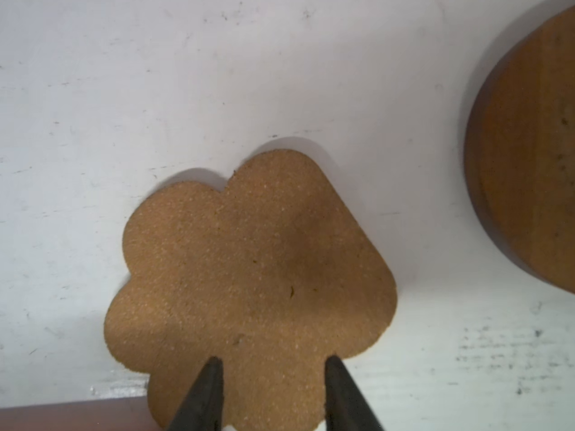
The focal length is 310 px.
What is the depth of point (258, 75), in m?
0.135
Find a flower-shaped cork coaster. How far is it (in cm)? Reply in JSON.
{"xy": [261, 283], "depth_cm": 13.4}
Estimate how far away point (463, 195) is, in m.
0.133
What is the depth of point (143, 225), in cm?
13.6
